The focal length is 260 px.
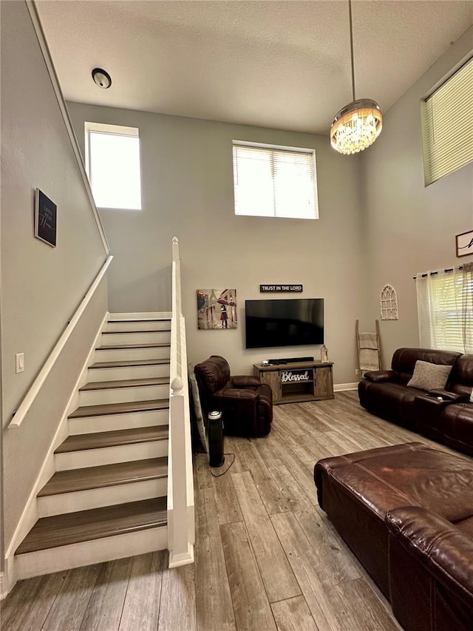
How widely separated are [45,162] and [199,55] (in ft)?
9.60

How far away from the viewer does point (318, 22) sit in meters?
3.20

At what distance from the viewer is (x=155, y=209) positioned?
4.57 m

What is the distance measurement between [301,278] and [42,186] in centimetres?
419

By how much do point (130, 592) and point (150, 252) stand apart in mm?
4157

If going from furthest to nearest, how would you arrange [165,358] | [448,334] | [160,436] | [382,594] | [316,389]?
1. [316,389]
2. [448,334]
3. [165,358]
4. [160,436]
5. [382,594]

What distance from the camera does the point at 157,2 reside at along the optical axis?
2.92 m

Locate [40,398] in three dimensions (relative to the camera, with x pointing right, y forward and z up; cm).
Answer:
(-136, 182, -57)

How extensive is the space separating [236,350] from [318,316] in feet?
5.73

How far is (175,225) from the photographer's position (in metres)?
4.64

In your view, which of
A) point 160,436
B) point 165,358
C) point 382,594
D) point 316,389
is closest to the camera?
point 382,594

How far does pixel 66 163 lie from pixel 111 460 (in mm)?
2620

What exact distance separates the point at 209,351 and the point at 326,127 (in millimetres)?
4830

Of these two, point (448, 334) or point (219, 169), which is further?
point (219, 169)

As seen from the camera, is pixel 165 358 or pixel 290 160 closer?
pixel 165 358

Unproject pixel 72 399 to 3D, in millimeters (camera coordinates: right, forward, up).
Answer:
(-1462, 2340, -752)

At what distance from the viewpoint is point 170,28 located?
3188 mm

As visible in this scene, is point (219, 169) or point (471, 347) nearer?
point (471, 347)

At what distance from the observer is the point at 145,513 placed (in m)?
1.76

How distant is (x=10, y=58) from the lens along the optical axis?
1.64 m

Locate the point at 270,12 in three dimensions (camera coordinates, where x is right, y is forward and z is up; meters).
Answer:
(0.39, 3.06, 3.54)

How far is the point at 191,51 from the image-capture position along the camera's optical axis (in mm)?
3480

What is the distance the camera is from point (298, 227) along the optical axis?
5164 millimetres
